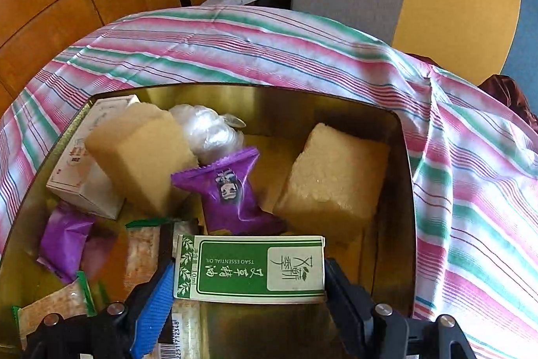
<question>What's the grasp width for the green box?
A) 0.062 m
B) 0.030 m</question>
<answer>B</answer>
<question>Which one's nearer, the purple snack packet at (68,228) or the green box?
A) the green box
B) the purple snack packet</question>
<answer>A</answer>
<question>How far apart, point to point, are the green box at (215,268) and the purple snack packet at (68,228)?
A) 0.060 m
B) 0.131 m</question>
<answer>B</answer>
